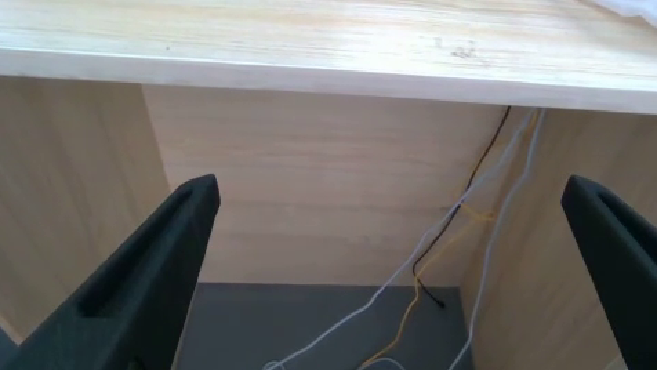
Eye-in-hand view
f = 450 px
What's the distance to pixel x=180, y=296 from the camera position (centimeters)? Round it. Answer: 11 centimeters
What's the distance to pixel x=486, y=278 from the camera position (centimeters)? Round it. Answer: 103 centimeters
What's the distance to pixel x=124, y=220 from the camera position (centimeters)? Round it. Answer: 77 centimeters
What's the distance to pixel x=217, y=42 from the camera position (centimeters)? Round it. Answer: 33 centimeters
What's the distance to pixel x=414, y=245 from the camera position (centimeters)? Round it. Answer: 111 centimeters
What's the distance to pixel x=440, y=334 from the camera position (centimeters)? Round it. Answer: 112 centimeters
